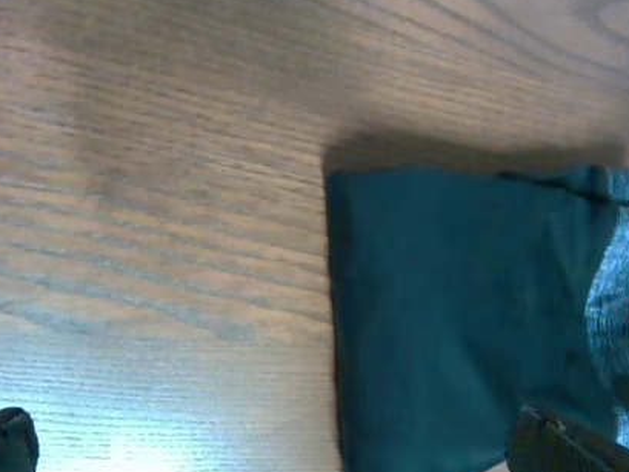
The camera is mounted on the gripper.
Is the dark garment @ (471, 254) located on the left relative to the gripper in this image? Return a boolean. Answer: False
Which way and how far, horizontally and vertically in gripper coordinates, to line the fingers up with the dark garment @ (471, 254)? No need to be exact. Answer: Shift 12 centimetres to the right and 7 centimetres down.
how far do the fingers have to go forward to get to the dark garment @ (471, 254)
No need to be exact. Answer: Close to 21 centimetres.
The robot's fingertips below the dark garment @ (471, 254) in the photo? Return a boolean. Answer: True.
